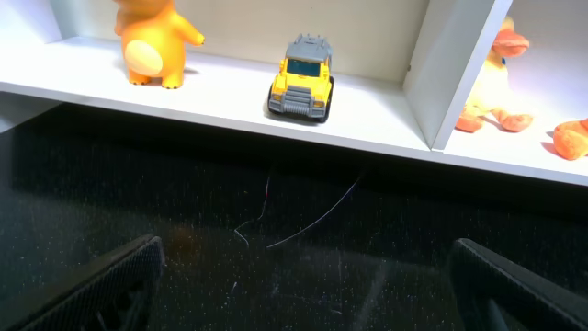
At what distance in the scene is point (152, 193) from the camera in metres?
0.334

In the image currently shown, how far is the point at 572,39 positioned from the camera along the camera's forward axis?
1.164ft

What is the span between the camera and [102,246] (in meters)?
0.270

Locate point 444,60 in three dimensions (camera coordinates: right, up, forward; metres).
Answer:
(0.155, 0.105, 0.293)

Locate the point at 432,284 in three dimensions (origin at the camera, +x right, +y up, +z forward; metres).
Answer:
(0.132, -0.108, 0.271)

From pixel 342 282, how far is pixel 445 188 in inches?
8.53

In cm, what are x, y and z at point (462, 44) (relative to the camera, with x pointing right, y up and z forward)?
(15.4, 10.7, 26.0)

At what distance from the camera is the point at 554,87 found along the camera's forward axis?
1.268 feet

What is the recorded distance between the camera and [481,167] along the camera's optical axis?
291mm

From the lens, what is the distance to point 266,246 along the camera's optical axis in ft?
0.946

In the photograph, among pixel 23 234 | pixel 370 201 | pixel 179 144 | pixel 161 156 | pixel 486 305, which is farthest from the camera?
pixel 179 144

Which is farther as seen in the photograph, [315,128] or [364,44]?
[364,44]

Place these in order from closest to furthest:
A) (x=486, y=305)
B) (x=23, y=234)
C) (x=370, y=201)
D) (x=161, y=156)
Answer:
(x=486, y=305), (x=23, y=234), (x=370, y=201), (x=161, y=156)

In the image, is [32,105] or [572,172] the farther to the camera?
[32,105]

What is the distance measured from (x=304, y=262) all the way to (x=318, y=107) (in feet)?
0.483

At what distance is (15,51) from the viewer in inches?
15.51

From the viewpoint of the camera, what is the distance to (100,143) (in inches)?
15.80

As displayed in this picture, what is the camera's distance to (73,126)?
1.406 feet

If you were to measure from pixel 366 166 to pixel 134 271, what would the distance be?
362 mm

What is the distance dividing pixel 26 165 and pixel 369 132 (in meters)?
0.400

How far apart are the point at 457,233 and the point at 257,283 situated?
0.226 meters

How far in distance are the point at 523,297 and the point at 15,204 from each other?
1.330 ft

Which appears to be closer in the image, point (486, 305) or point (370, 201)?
point (486, 305)
